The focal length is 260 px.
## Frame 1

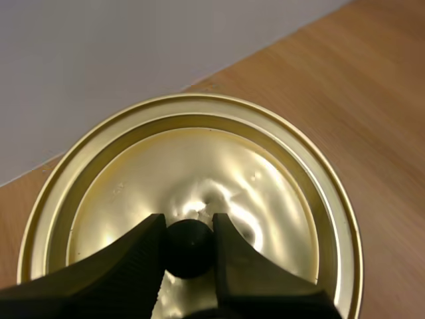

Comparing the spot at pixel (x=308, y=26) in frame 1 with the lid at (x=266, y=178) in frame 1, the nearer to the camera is the lid at (x=266, y=178) in frame 1.
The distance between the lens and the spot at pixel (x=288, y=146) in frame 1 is 14.5cm.
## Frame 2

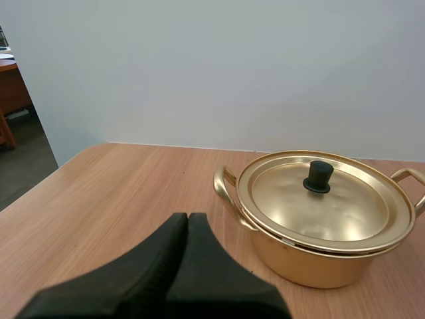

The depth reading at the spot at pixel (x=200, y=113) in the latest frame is 48.7cm.
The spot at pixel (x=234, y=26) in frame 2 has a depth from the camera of 40.4cm.
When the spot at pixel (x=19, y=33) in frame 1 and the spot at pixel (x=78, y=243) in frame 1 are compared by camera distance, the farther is the spot at pixel (x=19, y=33) in frame 1.
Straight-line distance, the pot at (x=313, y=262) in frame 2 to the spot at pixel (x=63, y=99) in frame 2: 53.2cm.
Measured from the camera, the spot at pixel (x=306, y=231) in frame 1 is 14.4cm away.
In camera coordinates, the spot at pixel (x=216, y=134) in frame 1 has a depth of 15.6cm.
